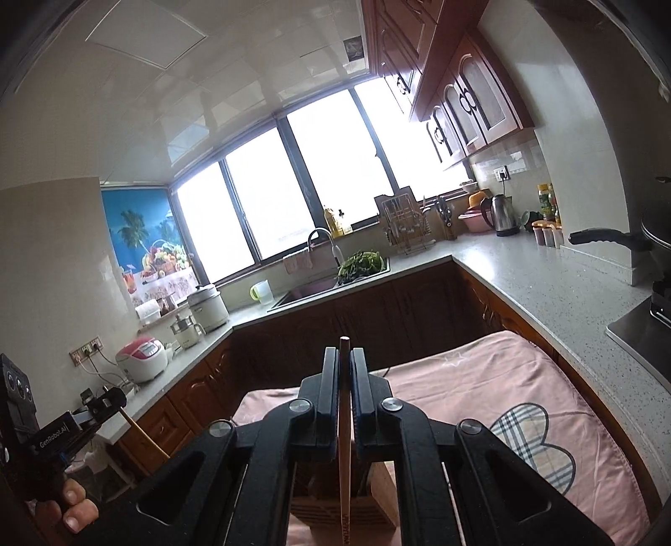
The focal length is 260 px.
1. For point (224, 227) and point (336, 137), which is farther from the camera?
point (224, 227)
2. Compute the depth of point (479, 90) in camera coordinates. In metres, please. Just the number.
0.69
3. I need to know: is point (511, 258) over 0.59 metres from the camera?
yes
